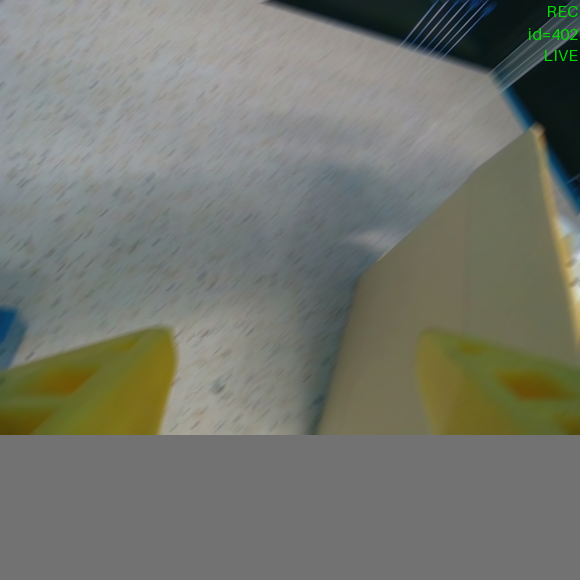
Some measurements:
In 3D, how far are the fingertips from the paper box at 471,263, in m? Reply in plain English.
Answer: Estimated at 0.098 metres.
